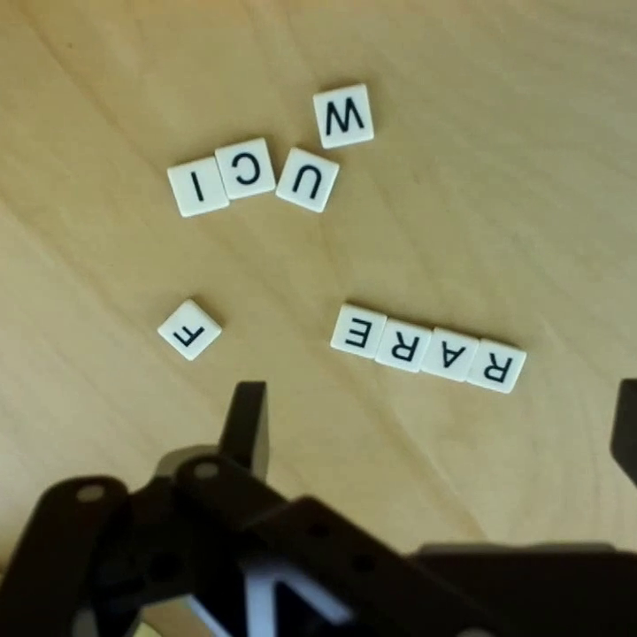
### Please report the distance between the lens and the block near (343,116). (in centimetres)
22.6cm

### How wide is the tile near (190,330) from the gripper's point of view? (in centimetres)
1.9cm

### Edge to edge, how wide is the block near (343,116)? (in centimetres)
1.9cm

### What's the z-distance of the tile near (190,330) from the camera? (in centimetres)
25.8cm

